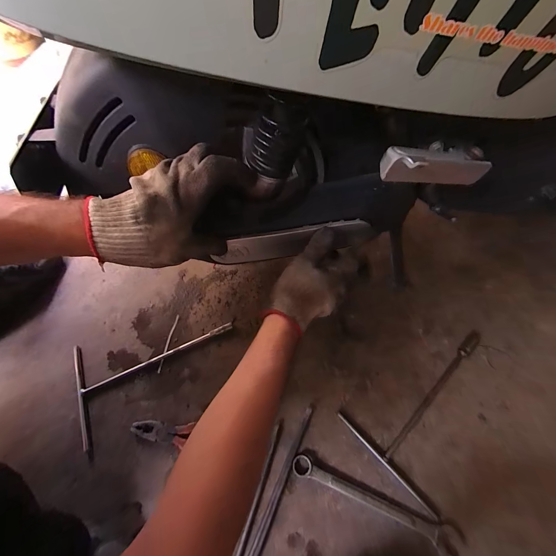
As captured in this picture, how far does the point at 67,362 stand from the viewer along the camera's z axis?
0.527 m

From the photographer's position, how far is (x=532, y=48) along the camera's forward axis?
159 mm

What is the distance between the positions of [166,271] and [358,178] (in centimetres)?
48.7

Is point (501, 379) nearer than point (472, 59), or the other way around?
point (472, 59)

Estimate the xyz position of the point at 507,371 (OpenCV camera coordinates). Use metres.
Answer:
(0.446, 0.182, 0.509)

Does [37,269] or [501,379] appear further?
[37,269]

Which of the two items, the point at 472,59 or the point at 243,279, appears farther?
the point at 243,279

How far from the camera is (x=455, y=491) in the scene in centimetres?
42.7

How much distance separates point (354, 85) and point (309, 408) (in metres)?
0.467

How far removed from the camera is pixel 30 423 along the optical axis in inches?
18.55

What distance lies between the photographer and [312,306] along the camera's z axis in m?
0.290

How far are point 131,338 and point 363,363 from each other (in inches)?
18.88

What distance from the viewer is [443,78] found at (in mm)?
169

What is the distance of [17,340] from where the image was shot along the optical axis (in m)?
0.549

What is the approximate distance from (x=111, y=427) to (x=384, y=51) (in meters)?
0.619

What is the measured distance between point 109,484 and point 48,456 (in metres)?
0.114

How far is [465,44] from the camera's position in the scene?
0.496ft

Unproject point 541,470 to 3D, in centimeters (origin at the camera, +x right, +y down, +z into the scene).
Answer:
(44.1, 32.3, 43.7)

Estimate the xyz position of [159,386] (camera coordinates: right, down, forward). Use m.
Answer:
(-0.224, 0.207, 0.497)

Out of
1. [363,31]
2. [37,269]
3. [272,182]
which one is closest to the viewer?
[363,31]

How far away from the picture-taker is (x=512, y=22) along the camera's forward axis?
14.3cm

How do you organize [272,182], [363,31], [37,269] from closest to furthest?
[363,31]
[272,182]
[37,269]

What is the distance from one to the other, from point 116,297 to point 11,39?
5.051 ft
